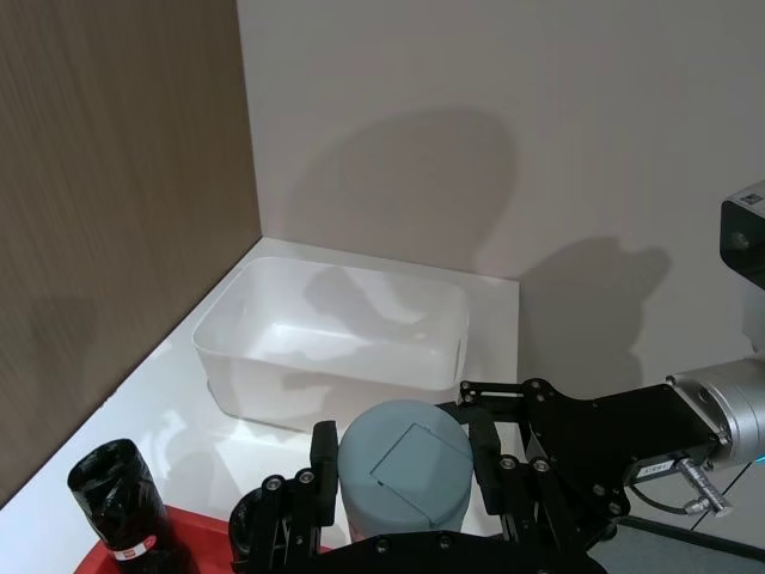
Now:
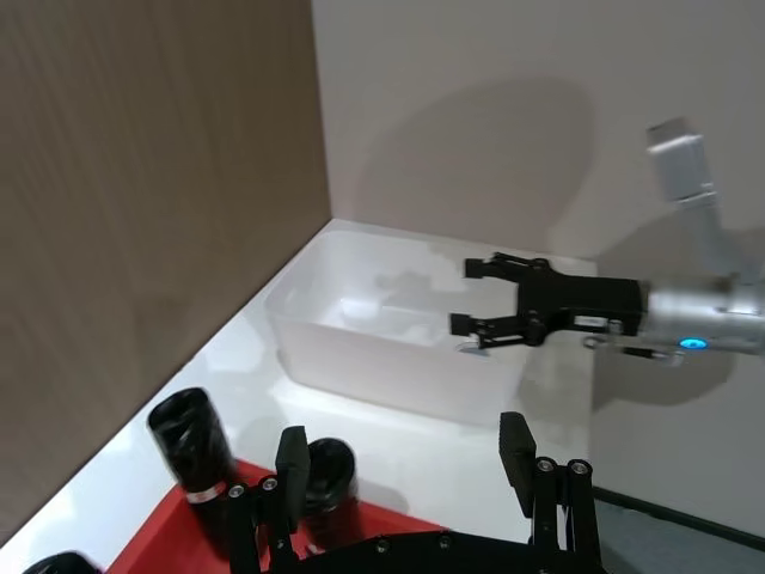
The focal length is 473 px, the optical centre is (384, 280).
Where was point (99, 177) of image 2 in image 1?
[5, 209]
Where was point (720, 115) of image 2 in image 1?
[623, 151]
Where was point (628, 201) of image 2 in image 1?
[546, 226]
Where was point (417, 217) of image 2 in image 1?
[349, 237]
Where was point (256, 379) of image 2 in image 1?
[185, 413]
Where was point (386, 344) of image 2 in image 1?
[321, 377]
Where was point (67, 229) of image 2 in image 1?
out of view
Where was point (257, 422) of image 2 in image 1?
[187, 460]
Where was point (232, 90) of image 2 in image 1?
[155, 111]
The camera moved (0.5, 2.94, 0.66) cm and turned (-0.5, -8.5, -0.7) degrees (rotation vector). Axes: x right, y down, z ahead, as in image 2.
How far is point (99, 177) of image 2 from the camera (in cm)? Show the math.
Same point in image 1: (5, 209)
Lens distortion: small
Corrected for the turn = (5, 209) rotated by (0.5, 8.5, 0.7) degrees = (109, 208)
Parallax in y = 208 − 177 = 31 px
Pixels from centre = 208 − 280 = -72 px
Depth = (focal length × move down − pixels from centre × move ahead) / parallax = (473 × 2.94 − (-72) × 0.66) / 31 = (1390.62 − (-47.52)) / 31 = 1438.14 / 31 = 46.4 cm
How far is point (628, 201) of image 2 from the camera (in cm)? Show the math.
Same point in image 1: (546, 226)
Lens distortion: small
Corrected for the turn = (546, 226) rotated by (0.5, 8.5, 0.7) degrees = (630, 221)
Parallax in y = 221 − 201 = 20 px
Pixels from centre = 221 − 280 = -59 px
Depth = (focal length × move down − pixels from centre × move ahead) / parallax = (473 × 2.94 − (-59) × 0.66) / 20 = (1390.62 − (-38.94)) / 20 = 1429.56 / 20 = 71.5 cm
